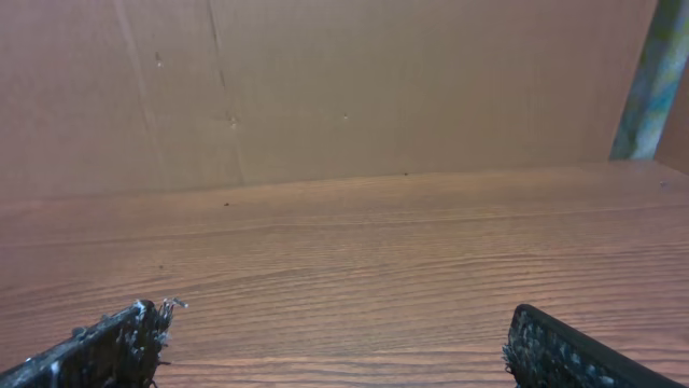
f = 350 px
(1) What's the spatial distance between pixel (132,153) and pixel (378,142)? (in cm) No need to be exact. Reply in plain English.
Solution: They're about 44 cm apart.
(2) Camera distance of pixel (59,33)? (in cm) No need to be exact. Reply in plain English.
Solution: Close to 54 cm.
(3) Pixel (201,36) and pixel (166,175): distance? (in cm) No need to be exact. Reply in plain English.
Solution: About 26 cm.
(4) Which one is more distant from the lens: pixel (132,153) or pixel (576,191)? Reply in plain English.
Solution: I'd go with pixel (132,153).
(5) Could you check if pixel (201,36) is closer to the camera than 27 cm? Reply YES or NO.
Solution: NO
